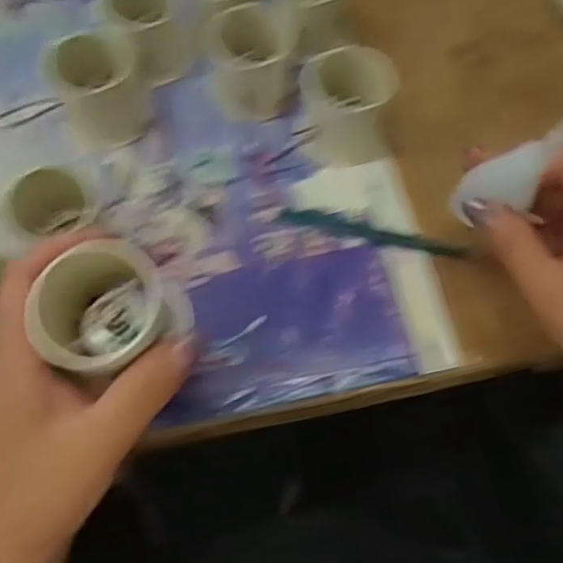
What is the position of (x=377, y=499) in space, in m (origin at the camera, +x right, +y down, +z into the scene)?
(0.058, 0.132, 0.352)

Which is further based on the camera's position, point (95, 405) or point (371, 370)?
point (371, 370)

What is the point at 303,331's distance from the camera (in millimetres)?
345

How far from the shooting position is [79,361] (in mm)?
234

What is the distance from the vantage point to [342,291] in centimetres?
35.5

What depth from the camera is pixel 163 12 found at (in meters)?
0.389

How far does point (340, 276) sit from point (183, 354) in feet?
0.464

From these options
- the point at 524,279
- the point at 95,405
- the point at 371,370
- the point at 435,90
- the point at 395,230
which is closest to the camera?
the point at 95,405

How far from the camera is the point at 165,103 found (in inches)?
15.97

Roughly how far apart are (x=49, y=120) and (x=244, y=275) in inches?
6.83

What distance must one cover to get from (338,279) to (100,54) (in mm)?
206

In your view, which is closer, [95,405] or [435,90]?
[95,405]

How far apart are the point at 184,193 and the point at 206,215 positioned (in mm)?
22

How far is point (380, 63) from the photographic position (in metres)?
0.355

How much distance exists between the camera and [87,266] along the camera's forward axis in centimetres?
28.0

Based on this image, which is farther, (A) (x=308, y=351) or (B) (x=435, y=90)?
(B) (x=435, y=90)

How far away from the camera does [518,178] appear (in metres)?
0.269

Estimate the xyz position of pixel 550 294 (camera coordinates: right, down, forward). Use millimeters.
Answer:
(125, 6, 273)

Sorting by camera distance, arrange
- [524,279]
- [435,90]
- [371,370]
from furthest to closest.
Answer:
1. [435,90]
2. [371,370]
3. [524,279]

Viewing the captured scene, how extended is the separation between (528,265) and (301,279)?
133 millimetres

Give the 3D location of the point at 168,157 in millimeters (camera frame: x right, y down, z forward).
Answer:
(-75, -82, 394)

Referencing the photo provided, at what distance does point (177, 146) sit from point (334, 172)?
0.349 ft

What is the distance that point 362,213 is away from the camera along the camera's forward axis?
1.227 ft
